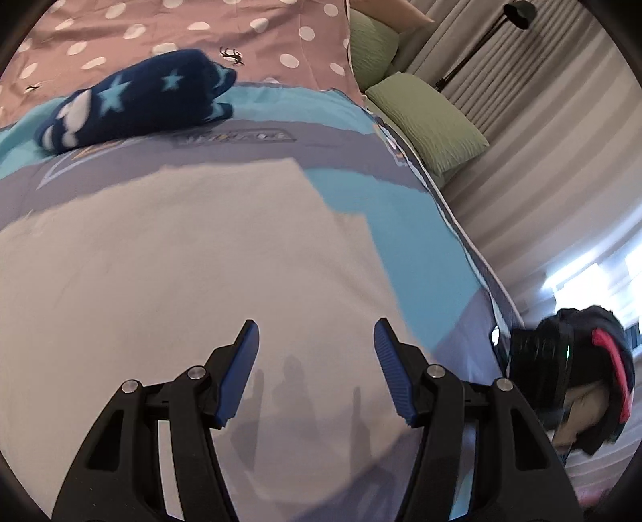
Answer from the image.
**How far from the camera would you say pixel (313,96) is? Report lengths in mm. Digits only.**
541

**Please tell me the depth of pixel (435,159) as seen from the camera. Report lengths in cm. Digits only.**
75.2

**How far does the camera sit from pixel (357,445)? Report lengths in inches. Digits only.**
5.7

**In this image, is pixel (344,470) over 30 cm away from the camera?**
No.

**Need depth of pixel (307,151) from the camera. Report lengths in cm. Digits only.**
30.8

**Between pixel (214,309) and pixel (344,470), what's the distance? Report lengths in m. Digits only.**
0.151

